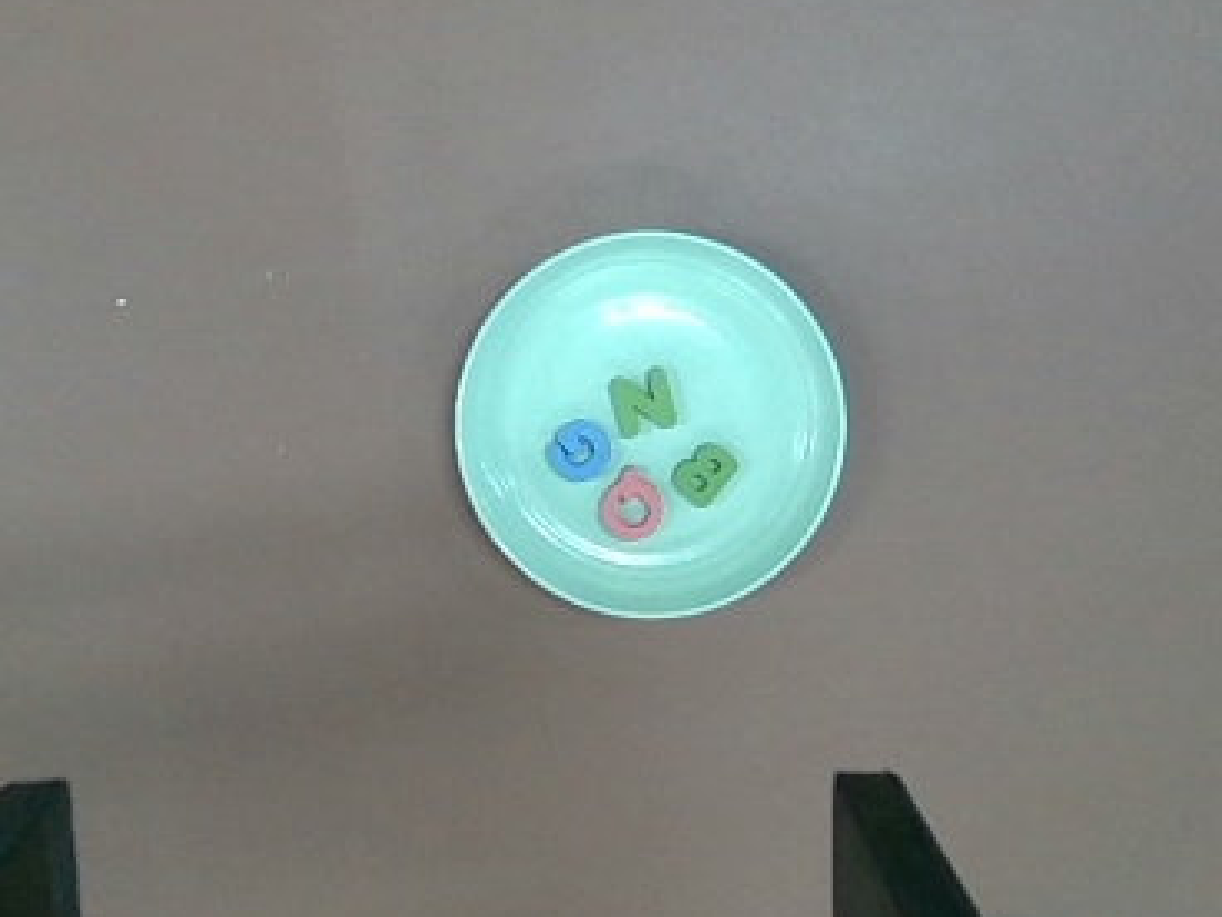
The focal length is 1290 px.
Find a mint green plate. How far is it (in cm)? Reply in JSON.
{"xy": [652, 410], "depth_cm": 67.6}
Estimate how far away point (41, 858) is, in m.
0.139
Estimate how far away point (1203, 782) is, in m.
0.670
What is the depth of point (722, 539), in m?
0.671
